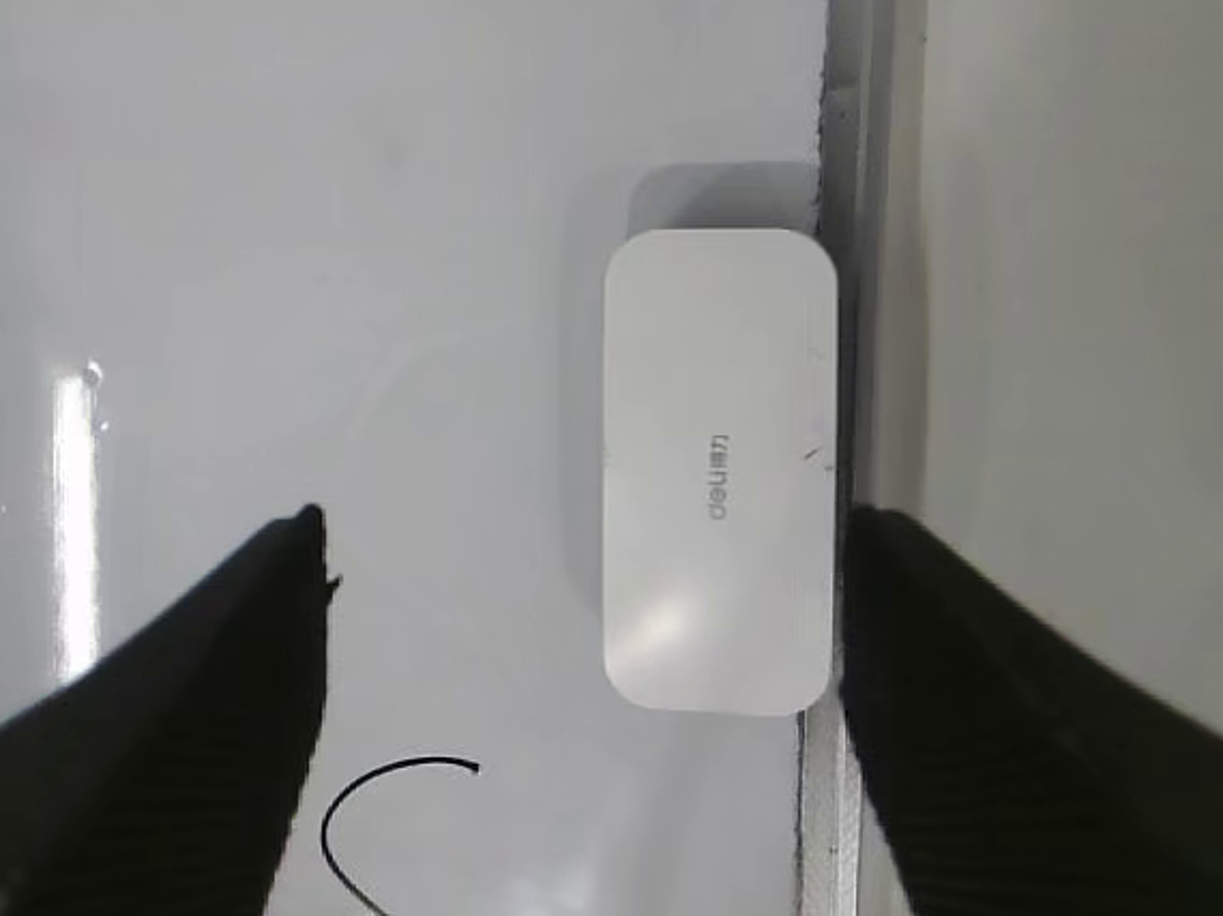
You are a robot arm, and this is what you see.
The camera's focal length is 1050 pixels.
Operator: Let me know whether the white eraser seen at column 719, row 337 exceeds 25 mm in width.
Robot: yes
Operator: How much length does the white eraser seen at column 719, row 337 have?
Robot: 12.9 cm
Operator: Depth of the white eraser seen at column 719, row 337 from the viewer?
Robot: 27.5 cm
